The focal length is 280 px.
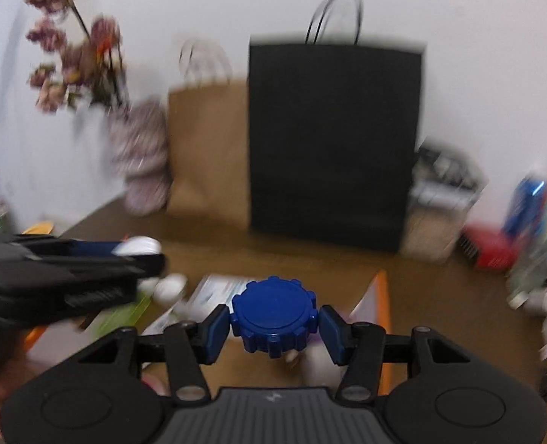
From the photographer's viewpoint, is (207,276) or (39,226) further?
(39,226)

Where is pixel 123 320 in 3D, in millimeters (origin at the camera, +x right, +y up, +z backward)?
(-179, -113, -285)

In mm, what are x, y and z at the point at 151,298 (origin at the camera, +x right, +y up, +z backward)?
(-161, -98, -335)

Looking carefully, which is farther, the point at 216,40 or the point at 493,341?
the point at 216,40

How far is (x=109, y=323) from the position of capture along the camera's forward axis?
27.6cm

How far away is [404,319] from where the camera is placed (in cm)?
30.9

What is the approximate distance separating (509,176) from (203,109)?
0.585m

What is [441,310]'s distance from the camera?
314 mm

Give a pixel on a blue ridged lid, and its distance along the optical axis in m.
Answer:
(274,318), 0.136 m

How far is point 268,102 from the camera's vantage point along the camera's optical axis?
15.21 inches

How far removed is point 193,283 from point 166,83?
1.450 feet

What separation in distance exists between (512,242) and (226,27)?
0.669 metres

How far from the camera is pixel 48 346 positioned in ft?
0.674

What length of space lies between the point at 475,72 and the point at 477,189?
205 mm

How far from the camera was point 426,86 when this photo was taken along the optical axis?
0.380 metres

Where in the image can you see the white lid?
(137, 246)

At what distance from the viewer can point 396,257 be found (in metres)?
0.421

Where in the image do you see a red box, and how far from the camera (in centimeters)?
(489,245), 37.3 centimeters

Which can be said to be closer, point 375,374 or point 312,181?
point 375,374

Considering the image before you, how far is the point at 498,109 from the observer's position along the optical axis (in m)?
0.340
